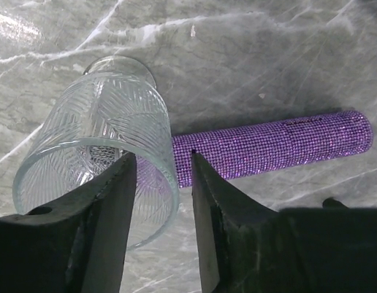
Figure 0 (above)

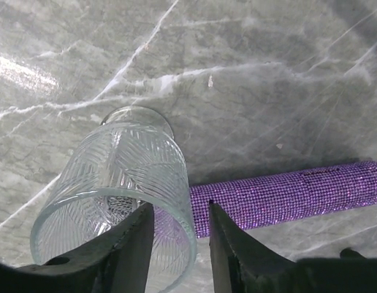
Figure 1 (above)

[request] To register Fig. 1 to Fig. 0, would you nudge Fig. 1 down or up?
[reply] up
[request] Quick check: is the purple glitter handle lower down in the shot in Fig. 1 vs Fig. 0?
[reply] yes
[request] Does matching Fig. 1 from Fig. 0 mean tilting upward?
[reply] yes
